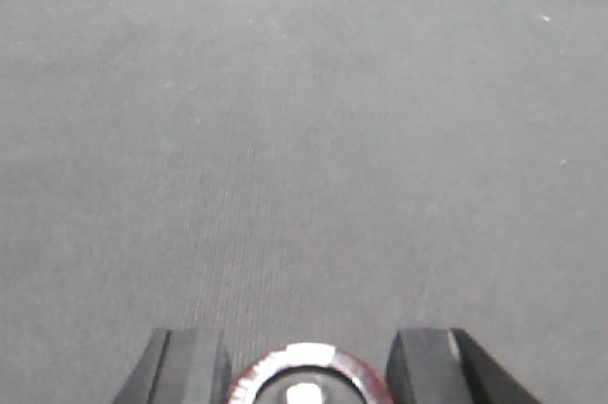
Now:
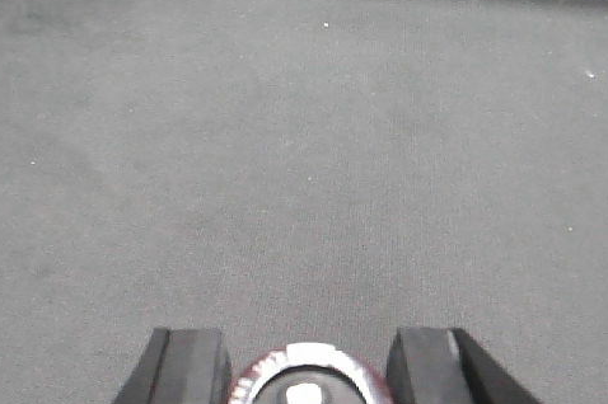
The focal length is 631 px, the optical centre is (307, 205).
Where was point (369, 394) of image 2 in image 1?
moved
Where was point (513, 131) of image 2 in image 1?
[466, 68]
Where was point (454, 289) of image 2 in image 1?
[415, 236]
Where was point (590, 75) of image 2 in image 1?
[546, 18]
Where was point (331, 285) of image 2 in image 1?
[225, 241]
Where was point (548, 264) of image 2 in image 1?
[544, 201]
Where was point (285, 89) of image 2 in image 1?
[168, 34]
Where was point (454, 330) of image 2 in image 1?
on the gripper
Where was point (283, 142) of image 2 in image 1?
[160, 84]
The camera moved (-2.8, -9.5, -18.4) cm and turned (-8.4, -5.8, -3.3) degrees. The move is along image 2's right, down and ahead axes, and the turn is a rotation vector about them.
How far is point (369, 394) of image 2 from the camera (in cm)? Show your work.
Same point in image 1: it moved, so can't triangulate
Estimated depth ≈ 9.8 cm
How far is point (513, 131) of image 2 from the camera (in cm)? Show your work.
Same point in image 1: (466, 68)
Lens distortion: small
Without the rotation = (466, 68) rotated by (8.4, 5.8, 3.3) degrees = (556, -27)
Disparity in y = -27 - 131 = -158 px
Pixels from centre = -27 - 205 = -232 px
Depth = (focal length · move down - pixels from centre · move ahead) / disparity = (631 · (-9.5) - (-232) · (-18.4)) / (-158) = (-5994.5 - 4268.8) / (-158) = -10263.3 / (-158) = 65.0 cm
